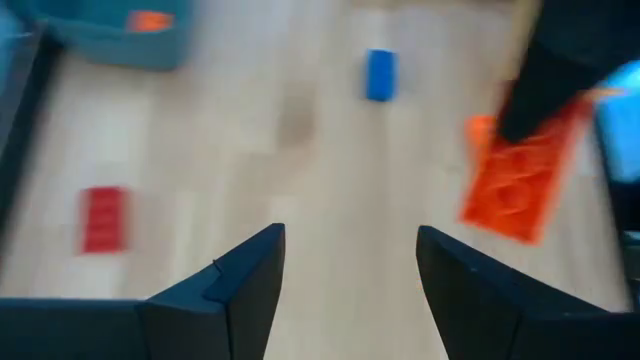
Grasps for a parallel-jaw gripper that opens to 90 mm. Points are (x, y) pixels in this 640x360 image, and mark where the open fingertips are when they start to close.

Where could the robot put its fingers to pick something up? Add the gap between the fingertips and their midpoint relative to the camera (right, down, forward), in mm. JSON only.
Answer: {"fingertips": [[73, 224], [135, 220]], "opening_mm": 56, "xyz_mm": [-217, 39, 320]}

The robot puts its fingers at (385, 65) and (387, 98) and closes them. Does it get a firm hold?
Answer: No

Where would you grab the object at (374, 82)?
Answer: [[357, 75], [396, 83]]

